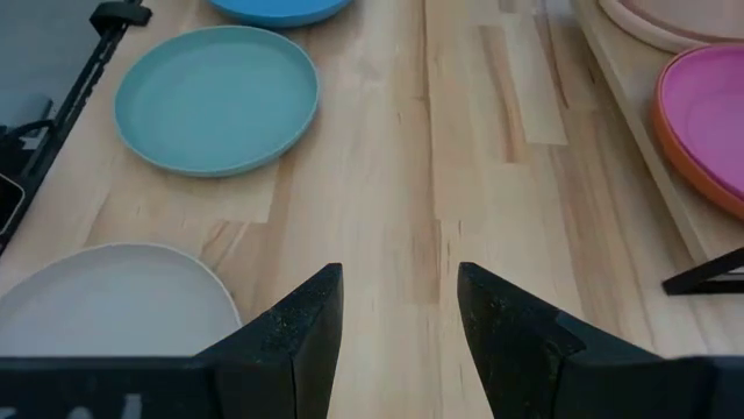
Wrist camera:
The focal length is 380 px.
Nudging the blue plate @ x=215, y=103 so it sits further from the image's vertical centre line means moving it which way, right or left?
Left.
To tow the pink plate @ x=703, y=79 further from the centre of the photo, which side of it should the rope be tied to, right or left?
Right.
Before grasping, the arm should get the blue plate @ x=215, y=103 into the image centre. Should the camera yaw right or left?
Left.
